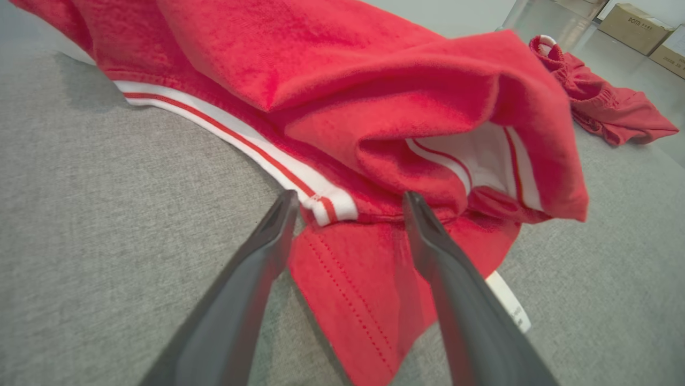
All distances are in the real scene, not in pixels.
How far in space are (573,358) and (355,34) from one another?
0.212 m

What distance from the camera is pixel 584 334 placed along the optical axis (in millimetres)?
134

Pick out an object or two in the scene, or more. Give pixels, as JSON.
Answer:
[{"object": "garment", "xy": [348, 80]}]

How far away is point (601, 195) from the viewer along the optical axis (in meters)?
0.205

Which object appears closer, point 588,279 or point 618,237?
point 588,279

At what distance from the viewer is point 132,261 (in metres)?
0.103

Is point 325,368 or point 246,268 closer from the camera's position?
point 246,268

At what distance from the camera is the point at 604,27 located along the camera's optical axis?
2772mm

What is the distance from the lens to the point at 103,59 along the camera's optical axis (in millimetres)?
137

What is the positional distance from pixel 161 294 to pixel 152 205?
0.139 ft

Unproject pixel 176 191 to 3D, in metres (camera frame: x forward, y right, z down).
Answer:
(0.126, -0.080, 0.004)

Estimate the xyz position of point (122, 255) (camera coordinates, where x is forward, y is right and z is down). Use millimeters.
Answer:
(103, -89, 30)

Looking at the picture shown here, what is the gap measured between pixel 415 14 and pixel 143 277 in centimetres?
88.1

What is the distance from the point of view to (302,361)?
97mm

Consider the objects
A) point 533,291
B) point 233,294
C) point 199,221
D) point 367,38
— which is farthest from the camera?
point 367,38

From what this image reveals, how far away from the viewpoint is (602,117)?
0.827ft

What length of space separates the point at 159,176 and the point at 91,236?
0.122ft

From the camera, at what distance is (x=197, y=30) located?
4.88 inches
